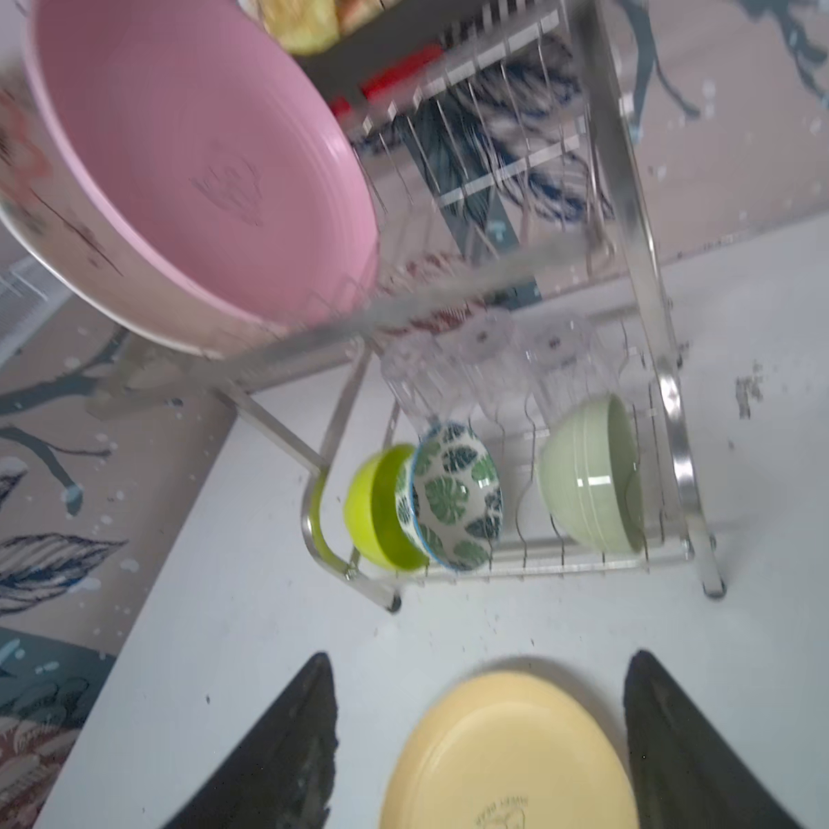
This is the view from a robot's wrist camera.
**Question:** So, the pale green bowl at <588, 456> or the pink plate at <205, 150>, which would you say is closer to the gripper's fingertips?
**Answer:** The pale green bowl.

**Question:** Taking the leaf-patterned bowl at <450, 490> as reference, does the pale green bowl at <588, 456> lie to the right or left of it in the picture?
**Answer:** Right.

**Question:** Would the tan plate at <509, 761> be close enough for the gripper if its fingertips can move just 20 centimetres?
**Answer:** No.

**Question:** Which way, closer to the camera or farther from it, must the pink plate at <205, 150> be carried to arrive at the leaf-patterned bowl at <450, 490>?
**Answer:** Farther.

